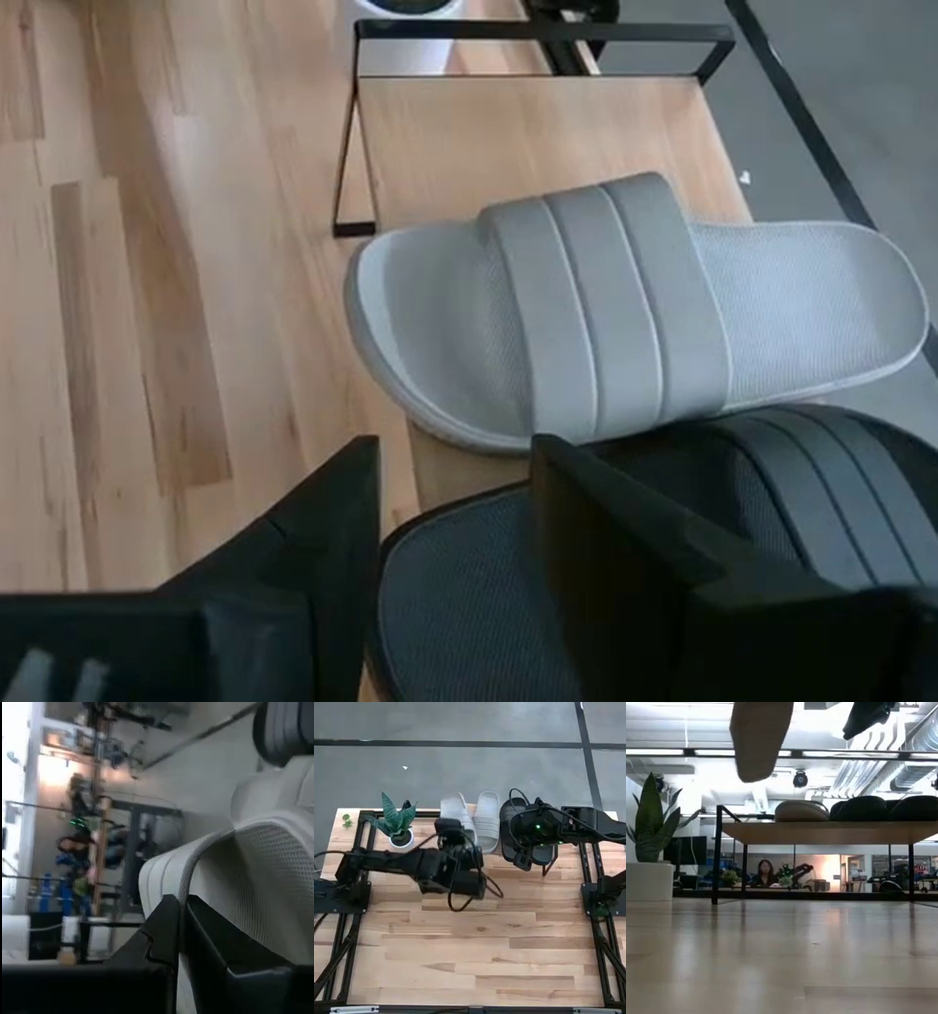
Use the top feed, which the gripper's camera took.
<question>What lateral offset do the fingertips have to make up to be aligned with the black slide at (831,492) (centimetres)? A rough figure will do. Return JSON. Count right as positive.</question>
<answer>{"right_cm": 14}</answer>
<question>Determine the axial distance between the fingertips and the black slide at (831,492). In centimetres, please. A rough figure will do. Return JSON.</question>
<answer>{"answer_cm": 10}</answer>
